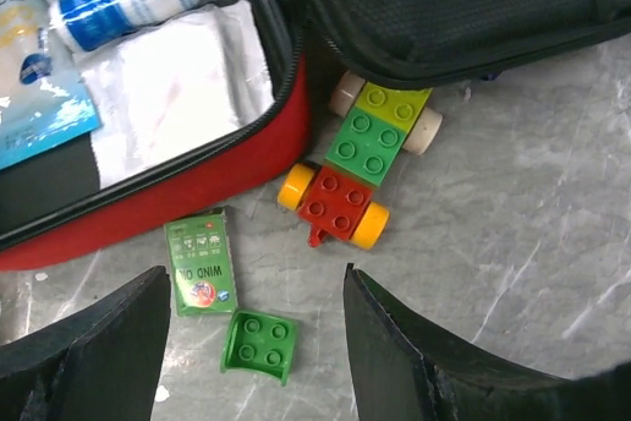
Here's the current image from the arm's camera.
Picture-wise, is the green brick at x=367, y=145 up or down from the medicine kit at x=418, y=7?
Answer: down
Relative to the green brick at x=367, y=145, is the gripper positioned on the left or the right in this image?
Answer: left
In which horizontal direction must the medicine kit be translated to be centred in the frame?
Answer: left
